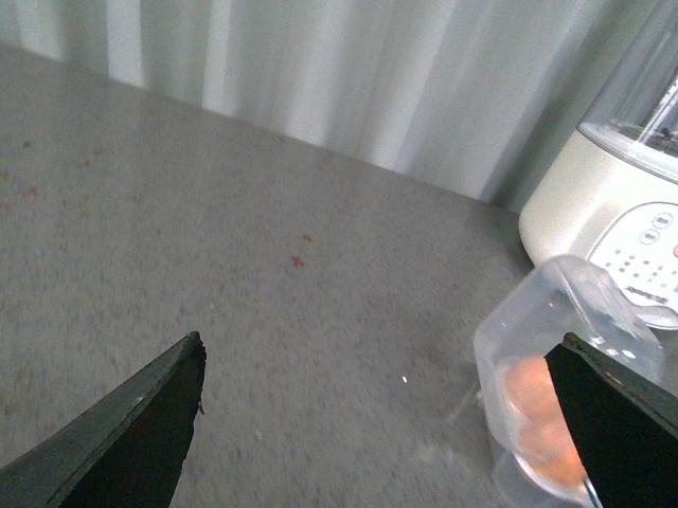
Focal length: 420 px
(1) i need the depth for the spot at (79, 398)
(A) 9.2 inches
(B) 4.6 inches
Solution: A
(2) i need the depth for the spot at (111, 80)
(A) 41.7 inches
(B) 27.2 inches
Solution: B
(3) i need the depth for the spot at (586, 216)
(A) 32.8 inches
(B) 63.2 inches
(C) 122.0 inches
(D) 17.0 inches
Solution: D
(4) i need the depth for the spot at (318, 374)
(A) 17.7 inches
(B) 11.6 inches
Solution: B
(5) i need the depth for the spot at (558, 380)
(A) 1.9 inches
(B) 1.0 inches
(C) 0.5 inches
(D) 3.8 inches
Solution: D
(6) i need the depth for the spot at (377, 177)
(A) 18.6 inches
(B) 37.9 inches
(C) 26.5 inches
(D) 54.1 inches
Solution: C
